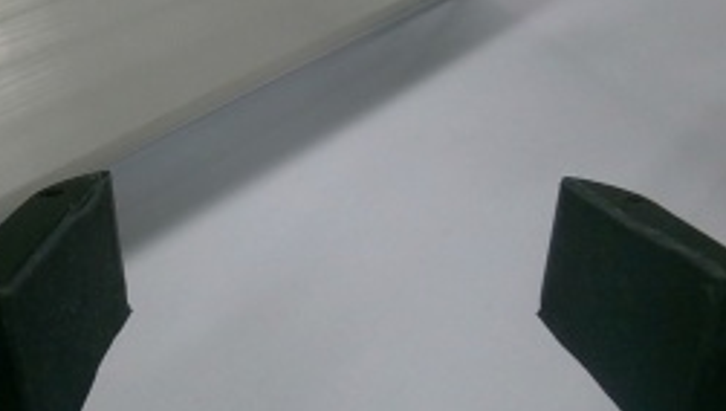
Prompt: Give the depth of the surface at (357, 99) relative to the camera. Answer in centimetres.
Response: Around 31.9 cm.

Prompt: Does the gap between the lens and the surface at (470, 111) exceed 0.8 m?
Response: no

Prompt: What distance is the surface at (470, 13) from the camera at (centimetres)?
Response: Around 39.3 cm.

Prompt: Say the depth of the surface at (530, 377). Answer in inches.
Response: Maybe 9.4 in.

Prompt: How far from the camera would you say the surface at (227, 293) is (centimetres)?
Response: The depth is 23.3 cm.

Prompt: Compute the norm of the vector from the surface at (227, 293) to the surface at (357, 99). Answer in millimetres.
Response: Around 131 mm.

